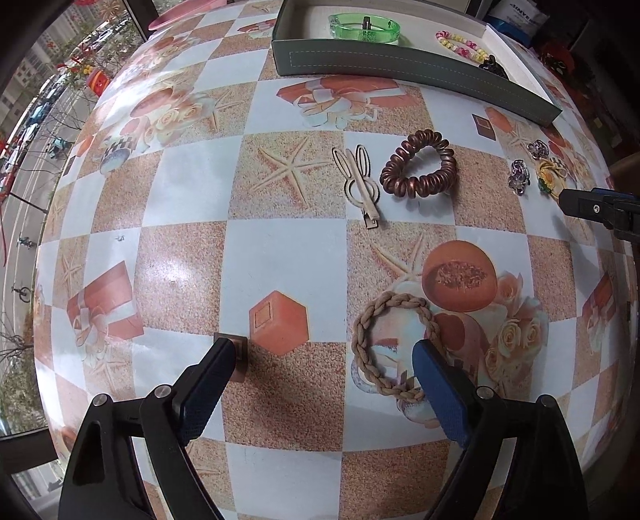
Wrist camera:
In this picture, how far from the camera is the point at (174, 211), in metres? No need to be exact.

0.13 metres.

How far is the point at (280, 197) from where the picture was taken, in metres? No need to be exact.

0.13 metres.

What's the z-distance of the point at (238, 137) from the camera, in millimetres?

140 millimetres.

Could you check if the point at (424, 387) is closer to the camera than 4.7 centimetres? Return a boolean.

False

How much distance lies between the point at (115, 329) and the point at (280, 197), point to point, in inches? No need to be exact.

6 inches.

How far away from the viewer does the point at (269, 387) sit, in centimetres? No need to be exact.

12 centimetres.

